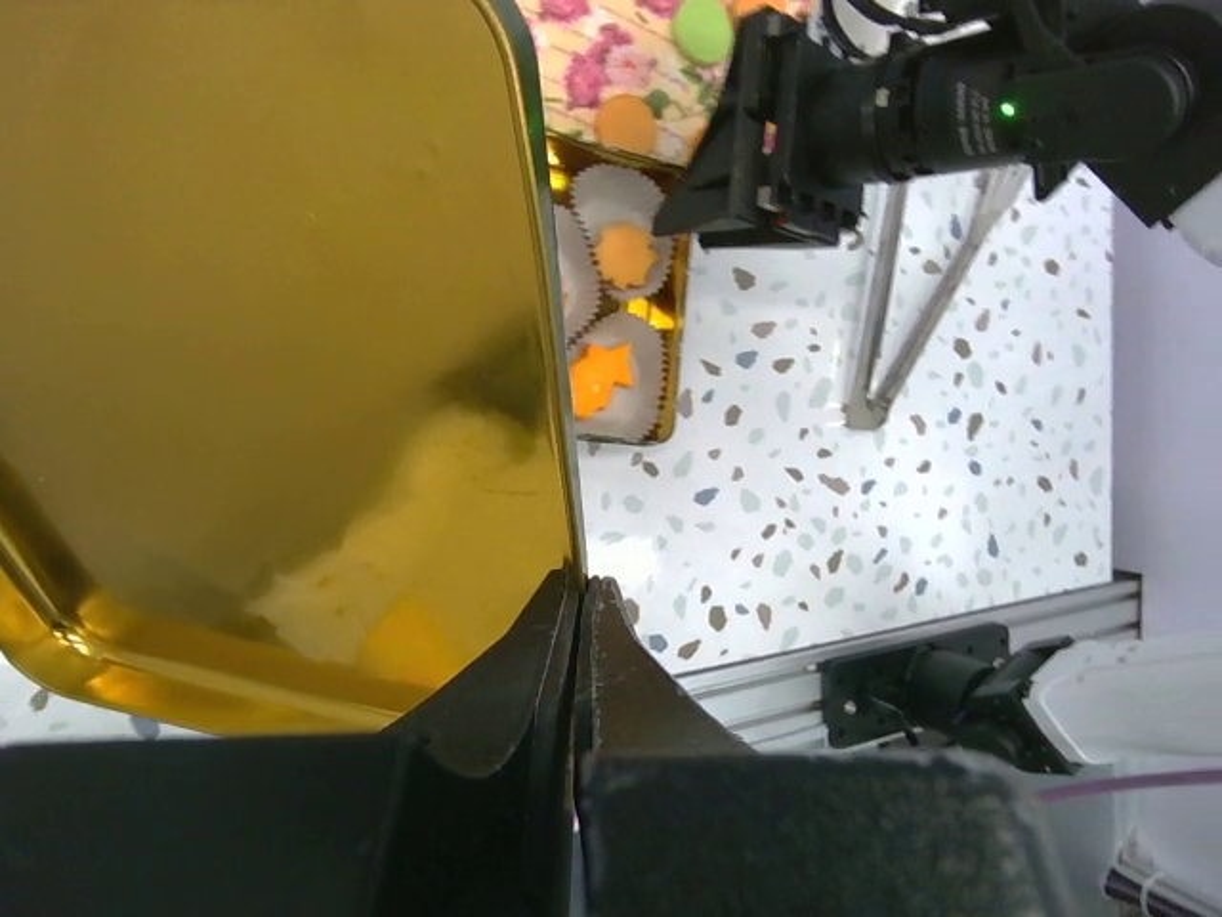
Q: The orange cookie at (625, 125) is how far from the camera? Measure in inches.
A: 18.8 in
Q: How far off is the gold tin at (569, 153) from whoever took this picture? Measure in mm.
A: 460 mm
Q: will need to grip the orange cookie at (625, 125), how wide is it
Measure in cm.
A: 4.0 cm
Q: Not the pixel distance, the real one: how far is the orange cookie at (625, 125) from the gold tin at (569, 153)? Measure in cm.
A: 4.7 cm
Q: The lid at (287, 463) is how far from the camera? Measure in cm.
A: 16.4 cm
